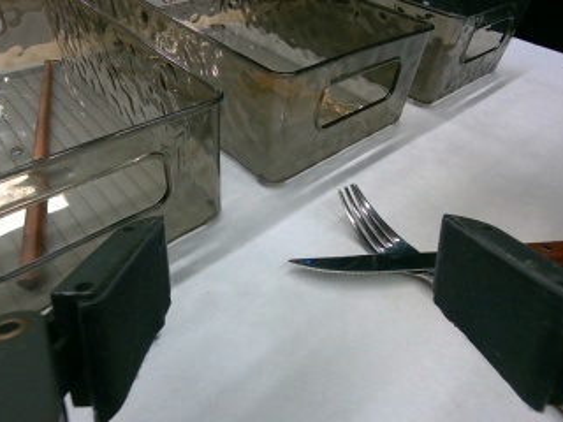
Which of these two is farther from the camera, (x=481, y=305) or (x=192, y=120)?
(x=192, y=120)

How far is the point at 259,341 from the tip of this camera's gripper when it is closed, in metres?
0.078

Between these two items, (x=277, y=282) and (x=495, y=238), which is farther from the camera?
(x=277, y=282)

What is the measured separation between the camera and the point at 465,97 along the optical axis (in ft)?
1.204

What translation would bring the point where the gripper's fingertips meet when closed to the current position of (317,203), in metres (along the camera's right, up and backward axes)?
(0.016, 0.013, -0.127)

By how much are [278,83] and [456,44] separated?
19.5 centimetres

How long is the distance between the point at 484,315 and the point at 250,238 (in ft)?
0.479

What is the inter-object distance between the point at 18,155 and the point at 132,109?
3.11 inches

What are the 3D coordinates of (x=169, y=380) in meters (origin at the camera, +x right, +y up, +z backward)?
(-0.046, -0.069, -0.154)

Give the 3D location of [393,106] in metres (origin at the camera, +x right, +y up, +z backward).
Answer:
(0.086, 0.081, -0.297)

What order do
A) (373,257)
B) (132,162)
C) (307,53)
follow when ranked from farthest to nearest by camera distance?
(307,53) > (373,257) > (132,162)

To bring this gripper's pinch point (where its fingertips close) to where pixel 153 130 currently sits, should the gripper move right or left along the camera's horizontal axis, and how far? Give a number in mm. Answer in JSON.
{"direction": "left", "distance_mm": 59}

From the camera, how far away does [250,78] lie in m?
0.208

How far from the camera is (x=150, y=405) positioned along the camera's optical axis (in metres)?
0.147

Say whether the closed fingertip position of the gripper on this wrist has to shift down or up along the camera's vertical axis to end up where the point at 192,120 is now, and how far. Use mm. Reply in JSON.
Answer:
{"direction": "up", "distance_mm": 47}

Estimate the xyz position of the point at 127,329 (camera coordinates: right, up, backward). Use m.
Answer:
(-0.030, -0.023, -0.074)

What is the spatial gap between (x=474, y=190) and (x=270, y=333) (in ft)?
0.587

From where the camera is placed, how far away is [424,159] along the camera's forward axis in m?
0.287

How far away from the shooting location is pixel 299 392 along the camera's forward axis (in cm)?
15.6

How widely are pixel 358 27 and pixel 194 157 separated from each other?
214mm

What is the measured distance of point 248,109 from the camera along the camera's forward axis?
22.3 centimetres

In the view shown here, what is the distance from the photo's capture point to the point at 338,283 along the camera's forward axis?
0.197 metres

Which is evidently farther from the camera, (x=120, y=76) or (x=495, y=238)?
(x=120, y=76)

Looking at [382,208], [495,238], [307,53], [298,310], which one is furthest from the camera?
[307,53]

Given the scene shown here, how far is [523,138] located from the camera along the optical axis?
12.73 inches

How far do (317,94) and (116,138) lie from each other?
0.119 metres

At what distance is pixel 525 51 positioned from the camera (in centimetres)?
47.9
